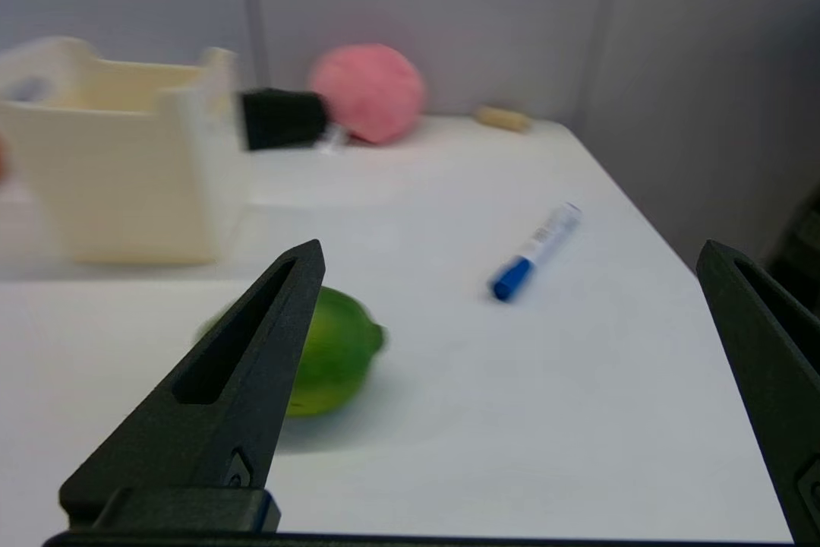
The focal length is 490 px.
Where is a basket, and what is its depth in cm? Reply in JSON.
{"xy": [106, 190], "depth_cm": 29.7}
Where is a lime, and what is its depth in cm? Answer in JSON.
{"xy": [333, 353], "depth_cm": 22.6}
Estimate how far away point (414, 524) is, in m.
0.210
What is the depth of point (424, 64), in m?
0.592
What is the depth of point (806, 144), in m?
0.687
